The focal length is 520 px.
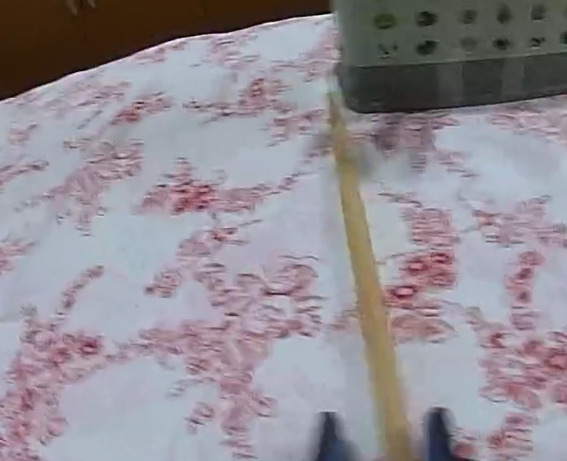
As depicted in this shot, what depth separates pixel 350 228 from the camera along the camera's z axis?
0.18 meters

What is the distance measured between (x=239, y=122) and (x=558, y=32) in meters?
0.16

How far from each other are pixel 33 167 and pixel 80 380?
0.561ft

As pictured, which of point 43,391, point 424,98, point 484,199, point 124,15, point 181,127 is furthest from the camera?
point 124,15

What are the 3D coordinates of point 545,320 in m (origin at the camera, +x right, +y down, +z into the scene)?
(0.078, 0.026, 0.137)

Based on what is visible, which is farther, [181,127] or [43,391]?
[181,127]

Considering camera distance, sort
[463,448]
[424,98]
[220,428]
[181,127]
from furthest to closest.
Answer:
[181,127] → [424,98] → [220,428] → [463,448]

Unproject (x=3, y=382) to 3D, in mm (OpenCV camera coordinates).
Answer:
(-107, 51, 167)

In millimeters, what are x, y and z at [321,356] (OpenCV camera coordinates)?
(11, 36, 146)

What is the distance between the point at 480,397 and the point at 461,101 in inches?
6.11

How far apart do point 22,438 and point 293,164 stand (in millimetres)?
152

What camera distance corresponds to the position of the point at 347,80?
0.24 m

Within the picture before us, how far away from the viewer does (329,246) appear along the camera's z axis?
17.9 cm

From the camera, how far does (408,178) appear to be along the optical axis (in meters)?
0.20

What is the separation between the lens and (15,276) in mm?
210

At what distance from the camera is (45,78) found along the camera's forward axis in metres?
1.44

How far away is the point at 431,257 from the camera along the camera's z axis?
165 mm

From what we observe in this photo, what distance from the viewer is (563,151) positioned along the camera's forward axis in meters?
0.20

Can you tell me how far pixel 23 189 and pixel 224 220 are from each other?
0.468 ft

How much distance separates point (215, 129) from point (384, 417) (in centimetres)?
17.6

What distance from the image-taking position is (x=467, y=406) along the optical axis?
0.12m

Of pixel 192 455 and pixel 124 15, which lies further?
pixel 124 15

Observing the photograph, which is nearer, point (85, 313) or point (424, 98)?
point (85, 313)
